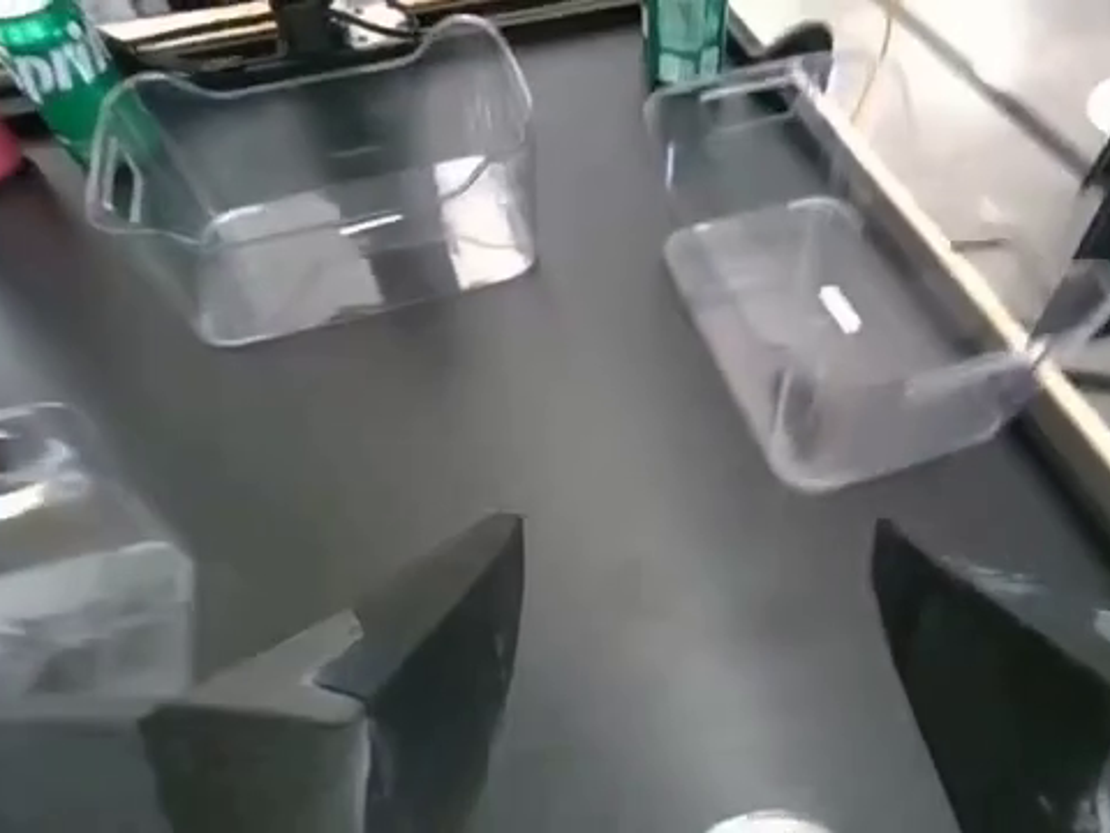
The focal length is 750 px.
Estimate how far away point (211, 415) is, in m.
0.452
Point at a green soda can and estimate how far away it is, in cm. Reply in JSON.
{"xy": [676, 45], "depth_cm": 60.7}
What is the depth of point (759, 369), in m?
0.463
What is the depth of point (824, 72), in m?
0.631
